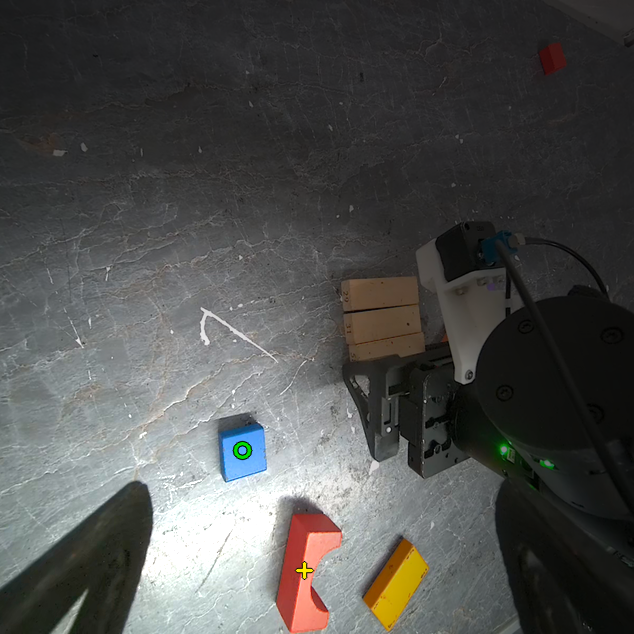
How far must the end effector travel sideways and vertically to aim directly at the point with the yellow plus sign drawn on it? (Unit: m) Left by 0.014 m, then down by 0.185 m.
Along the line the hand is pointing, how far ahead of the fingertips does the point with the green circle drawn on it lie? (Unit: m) 0.118 m.
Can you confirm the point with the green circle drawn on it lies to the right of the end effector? Nope.
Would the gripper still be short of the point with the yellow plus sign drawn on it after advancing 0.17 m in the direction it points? Nope.
